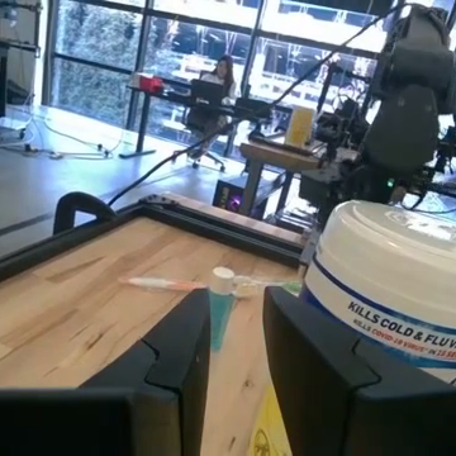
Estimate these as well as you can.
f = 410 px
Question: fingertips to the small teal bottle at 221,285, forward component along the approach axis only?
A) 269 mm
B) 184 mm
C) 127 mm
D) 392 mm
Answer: A

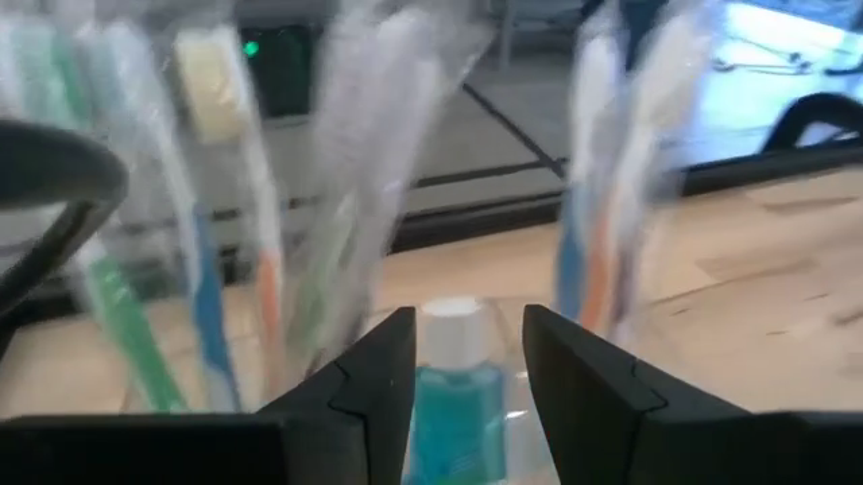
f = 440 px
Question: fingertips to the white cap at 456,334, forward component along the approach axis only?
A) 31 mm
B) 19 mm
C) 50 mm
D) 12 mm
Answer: A

